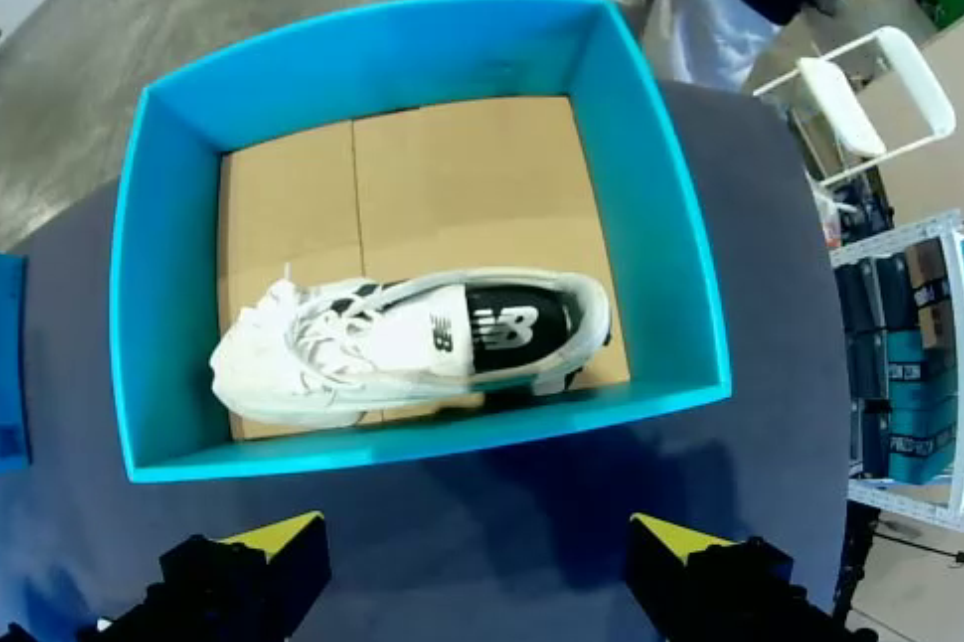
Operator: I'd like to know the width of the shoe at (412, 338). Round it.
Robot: roughly 7 cm
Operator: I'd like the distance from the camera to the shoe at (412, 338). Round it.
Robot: roughly 24 cm
